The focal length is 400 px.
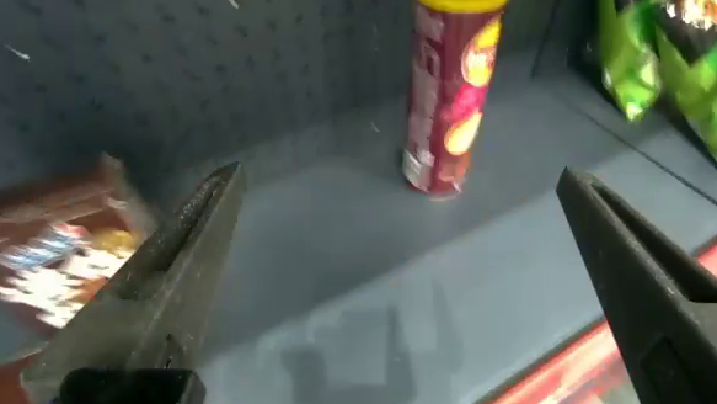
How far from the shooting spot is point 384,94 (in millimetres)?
423

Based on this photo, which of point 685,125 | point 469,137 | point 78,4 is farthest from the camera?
point 685,125

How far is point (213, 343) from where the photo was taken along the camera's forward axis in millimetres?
305

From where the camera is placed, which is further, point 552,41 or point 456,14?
point 552,41

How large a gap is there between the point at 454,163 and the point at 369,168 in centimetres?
9.2

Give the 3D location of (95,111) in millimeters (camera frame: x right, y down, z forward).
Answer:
(-193, -66, 298)

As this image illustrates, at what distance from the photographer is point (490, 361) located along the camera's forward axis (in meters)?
0.30

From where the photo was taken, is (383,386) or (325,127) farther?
(325,127)

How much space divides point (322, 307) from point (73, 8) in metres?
0.26

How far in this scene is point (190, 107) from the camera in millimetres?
332

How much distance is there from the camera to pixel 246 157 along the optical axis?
396 mm

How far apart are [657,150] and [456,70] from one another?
30.7 centimetres

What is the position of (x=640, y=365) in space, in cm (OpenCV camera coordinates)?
(6.1, 3.5, 8.4)

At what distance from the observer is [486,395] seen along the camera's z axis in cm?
28.1

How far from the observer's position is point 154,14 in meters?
0.27

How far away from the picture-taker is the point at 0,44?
0.25 metres

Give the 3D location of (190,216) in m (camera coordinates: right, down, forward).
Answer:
(-0.040, 0.003, 0.097)

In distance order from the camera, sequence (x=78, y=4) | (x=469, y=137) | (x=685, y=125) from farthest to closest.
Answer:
(x=685, y=125) > (x=469, y=137) > (x=78, y=4)

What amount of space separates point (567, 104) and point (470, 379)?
0.36 metres

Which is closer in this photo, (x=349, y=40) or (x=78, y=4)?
(x=78, y=4)

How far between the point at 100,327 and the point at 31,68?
0.27 m

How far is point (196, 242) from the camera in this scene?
9.0 cm

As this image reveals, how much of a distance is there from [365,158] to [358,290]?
15.0cm
